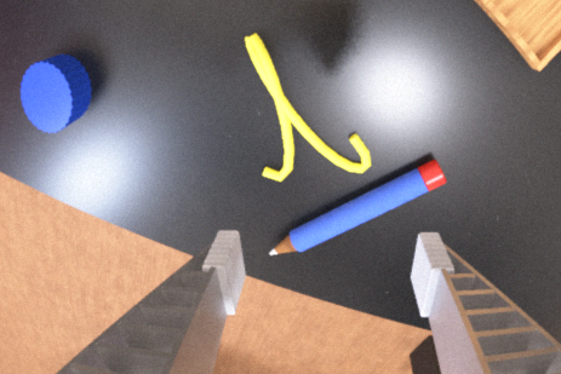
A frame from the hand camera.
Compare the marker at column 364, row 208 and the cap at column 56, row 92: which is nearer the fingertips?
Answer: The fingertips lie closer to one of the marker at column 364, row 208 and the cap at column 56, row 92: the marker.
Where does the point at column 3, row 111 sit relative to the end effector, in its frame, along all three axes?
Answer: My fingers reach the point at column 3, row 111 once I move 29.3 centimeters left, 3.5 centimeters up and 14.4 centimeters forward.
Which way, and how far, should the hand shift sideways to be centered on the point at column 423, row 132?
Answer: Lining my fingers up with the point at column 423, row 132 takes a sideways move of 6.5 centimeters right.
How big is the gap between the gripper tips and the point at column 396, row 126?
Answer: Right now, the point at column 396, row 126 is 15.3 centimeters from the gripper tips.
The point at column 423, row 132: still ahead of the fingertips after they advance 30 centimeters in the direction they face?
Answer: No.
